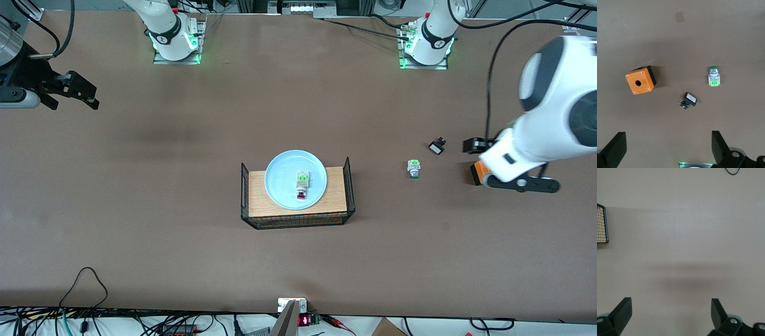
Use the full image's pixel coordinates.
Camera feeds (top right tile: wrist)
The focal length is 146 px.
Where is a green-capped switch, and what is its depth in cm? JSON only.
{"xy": [713, 76], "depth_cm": 47.9}
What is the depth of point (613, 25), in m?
0.497
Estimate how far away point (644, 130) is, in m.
0.661
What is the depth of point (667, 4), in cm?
44.3
